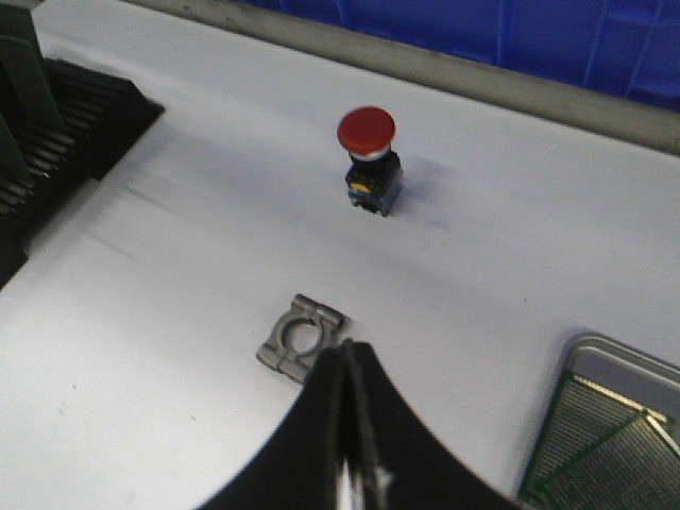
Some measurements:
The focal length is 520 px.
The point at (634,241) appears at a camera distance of 35.2 centimetres.
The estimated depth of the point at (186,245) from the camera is 41.1 centimetres.
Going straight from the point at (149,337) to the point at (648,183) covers 37.0 centimetres.
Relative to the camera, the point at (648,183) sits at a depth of 37.3 centimetres.
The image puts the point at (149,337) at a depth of 37.4 centimetres.
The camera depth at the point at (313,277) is 37.8 centimetres.
